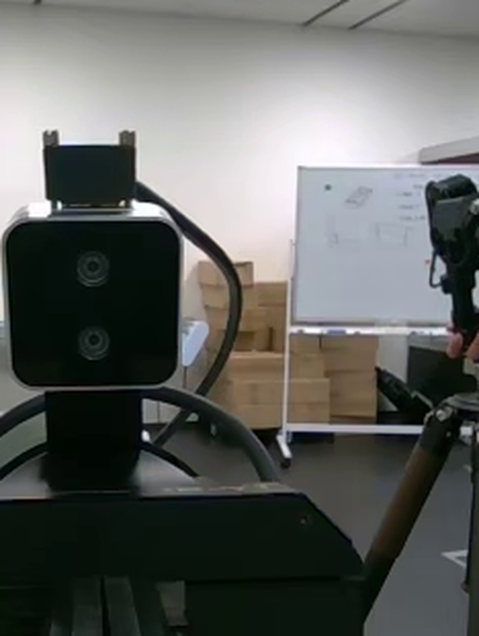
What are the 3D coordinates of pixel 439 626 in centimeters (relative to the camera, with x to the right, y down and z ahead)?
(72.4, 112.3, 291.7)

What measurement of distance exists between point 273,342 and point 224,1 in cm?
235.2

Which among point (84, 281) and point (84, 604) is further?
point (84, 281)

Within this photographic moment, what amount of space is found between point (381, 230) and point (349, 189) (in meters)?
0.330

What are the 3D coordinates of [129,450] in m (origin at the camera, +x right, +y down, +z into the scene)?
(-0.031, 0.038, 0.223)

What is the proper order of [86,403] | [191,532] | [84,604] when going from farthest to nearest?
[86,403]
[191,532]
[84,604]

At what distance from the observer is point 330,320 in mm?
5301

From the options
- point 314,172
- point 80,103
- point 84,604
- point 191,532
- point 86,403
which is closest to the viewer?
point 84,604

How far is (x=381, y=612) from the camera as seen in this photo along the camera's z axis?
3.014 m

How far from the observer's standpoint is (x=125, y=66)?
575.3 centimetres

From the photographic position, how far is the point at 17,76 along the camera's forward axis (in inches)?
216.71

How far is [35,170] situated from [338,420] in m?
2.648

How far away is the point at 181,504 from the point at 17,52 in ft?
19.187

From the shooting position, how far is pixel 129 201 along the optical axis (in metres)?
0.199

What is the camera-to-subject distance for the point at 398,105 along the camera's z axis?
6.426m

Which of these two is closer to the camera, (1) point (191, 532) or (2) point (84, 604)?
(2) point (84, 604)

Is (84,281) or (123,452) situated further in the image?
(123,452)

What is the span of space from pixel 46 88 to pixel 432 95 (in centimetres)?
292.2

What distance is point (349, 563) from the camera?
0.178m

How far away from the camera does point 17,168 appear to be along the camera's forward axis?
17.830 ft

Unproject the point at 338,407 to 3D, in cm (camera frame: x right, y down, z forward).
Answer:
(65.7, 61.6, 551.1)

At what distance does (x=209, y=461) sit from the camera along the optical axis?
16.640 ft

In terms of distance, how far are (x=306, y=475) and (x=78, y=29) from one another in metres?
3.390
